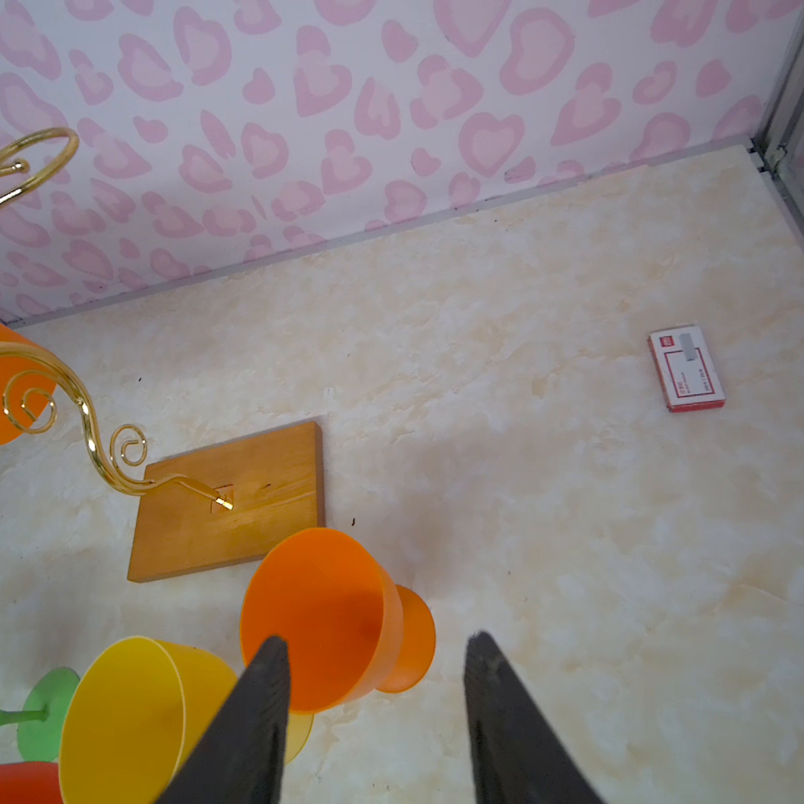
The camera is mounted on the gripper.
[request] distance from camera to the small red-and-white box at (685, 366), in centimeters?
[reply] Approximately 38.5 cm.
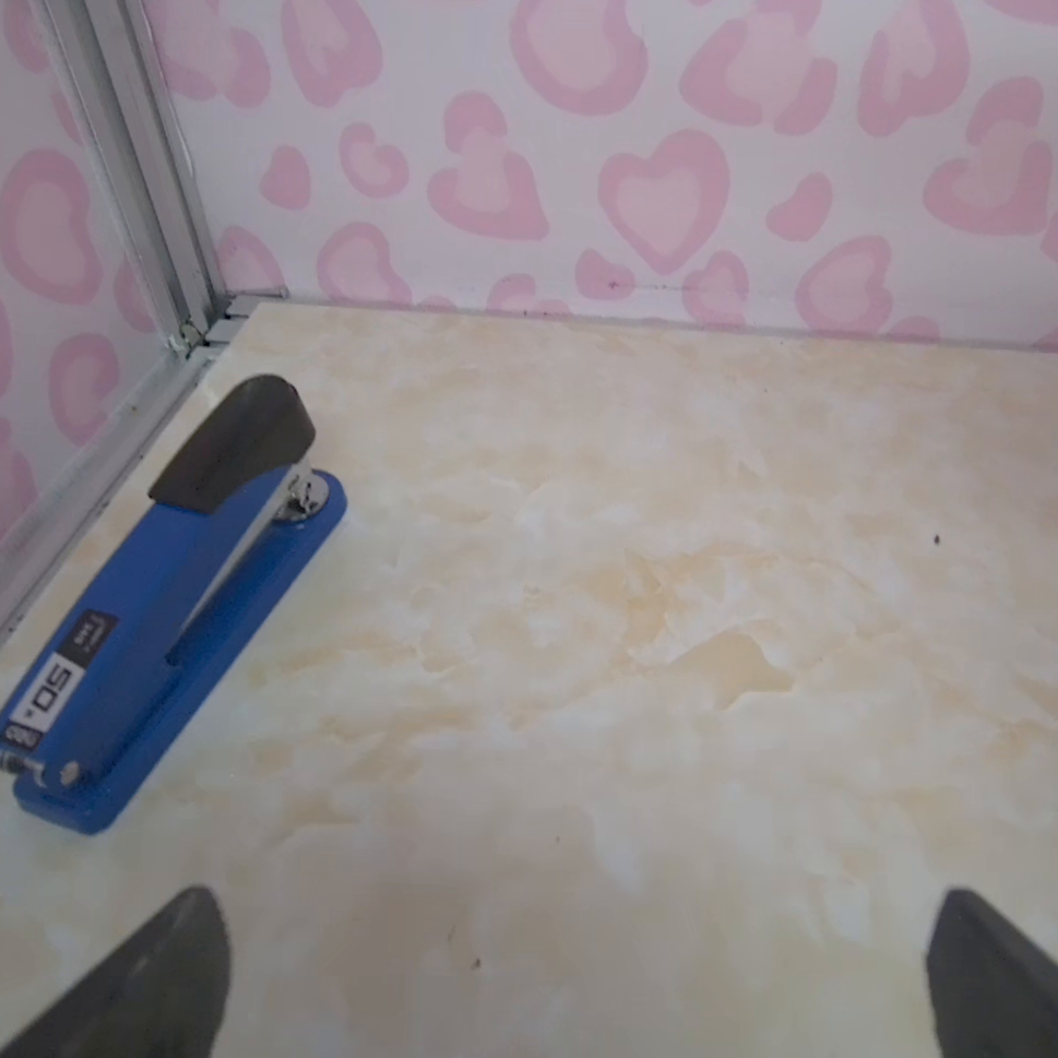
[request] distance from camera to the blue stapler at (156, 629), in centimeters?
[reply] Approximately 23.5 cm.
